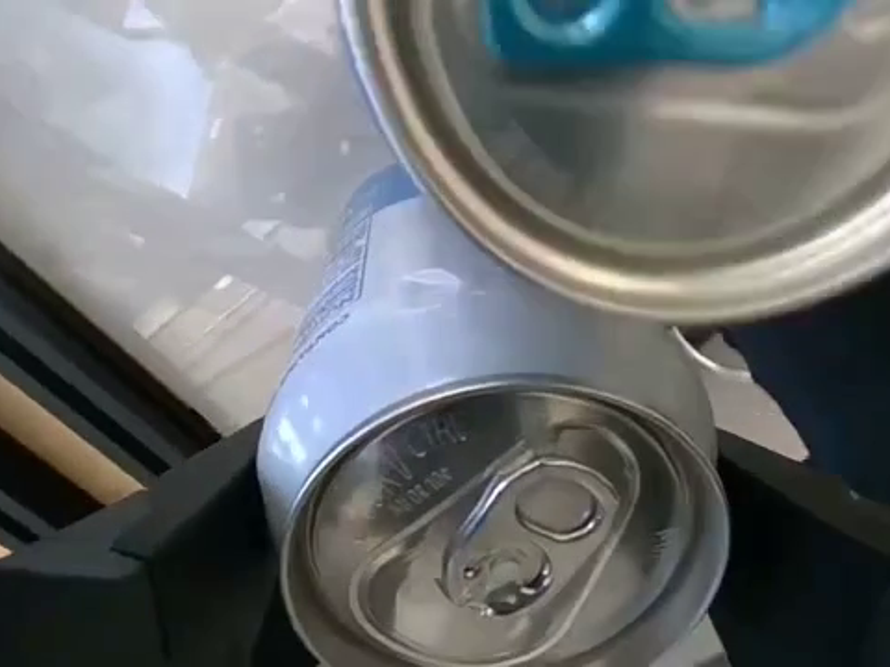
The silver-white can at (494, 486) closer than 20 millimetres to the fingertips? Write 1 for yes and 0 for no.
0
